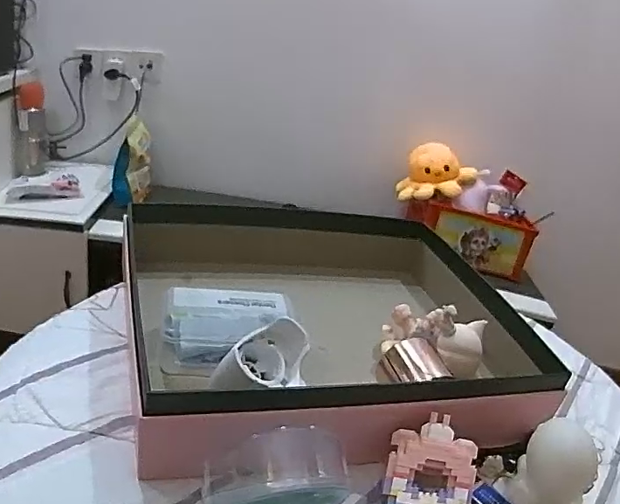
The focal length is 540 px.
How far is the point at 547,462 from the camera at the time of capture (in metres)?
0.26

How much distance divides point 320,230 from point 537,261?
4.485 ft

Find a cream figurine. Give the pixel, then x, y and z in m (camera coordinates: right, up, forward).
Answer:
[458, 339], at (0.108, -0.058, 0.373)

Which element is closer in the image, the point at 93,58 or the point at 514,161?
the point at 93,58

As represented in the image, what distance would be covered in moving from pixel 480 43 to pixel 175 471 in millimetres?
1435

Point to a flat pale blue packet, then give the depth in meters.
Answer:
[227, 317], 0.341 meters

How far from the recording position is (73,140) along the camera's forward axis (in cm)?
142.4

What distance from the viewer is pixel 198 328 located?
0.34m

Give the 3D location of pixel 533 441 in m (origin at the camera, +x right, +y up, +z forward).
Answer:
(0.134, -0.102, 0.281)

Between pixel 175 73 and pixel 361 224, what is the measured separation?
1079 mm

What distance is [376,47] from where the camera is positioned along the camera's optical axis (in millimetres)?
1381

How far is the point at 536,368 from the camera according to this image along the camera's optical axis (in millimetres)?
363

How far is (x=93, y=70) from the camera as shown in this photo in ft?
4.44

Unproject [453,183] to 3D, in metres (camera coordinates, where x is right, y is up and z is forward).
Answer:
(0.366, 0.181, 1.335)

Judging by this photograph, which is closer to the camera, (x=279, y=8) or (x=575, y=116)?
(x=279, y=8)

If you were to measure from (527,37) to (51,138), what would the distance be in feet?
4.54

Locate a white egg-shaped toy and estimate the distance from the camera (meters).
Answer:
(563,466), 0.259 meters

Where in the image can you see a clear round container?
(284, 474)

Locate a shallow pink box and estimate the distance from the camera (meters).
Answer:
[349, 431], 0.280 meters

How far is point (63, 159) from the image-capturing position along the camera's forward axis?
143.9cm

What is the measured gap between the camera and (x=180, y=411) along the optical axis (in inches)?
9.46

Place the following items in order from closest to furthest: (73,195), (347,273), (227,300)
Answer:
(227,300)
(347,273)
(73,195)

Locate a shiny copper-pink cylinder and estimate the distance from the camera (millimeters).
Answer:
[415,361], 336 millimeters
